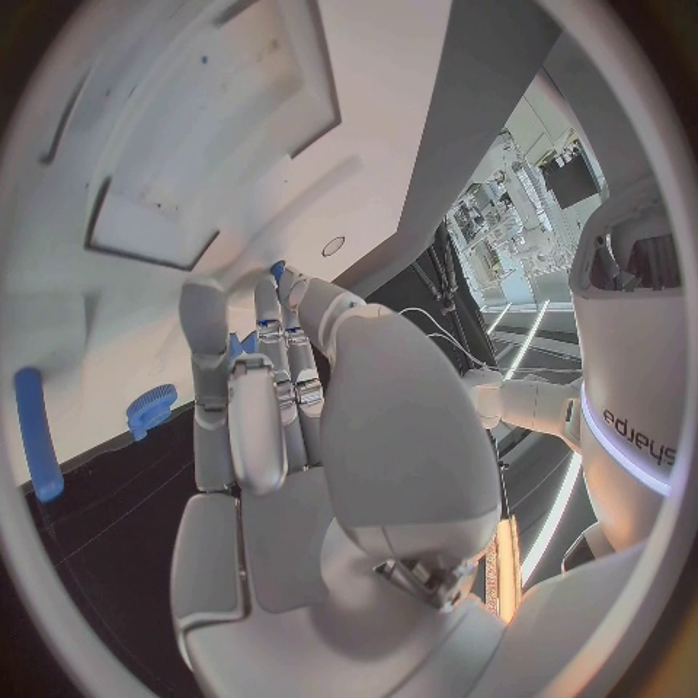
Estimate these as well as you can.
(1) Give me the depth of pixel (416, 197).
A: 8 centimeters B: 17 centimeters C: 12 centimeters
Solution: B
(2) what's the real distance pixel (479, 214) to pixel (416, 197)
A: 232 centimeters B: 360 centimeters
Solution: B
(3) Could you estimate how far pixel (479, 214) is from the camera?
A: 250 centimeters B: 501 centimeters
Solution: A
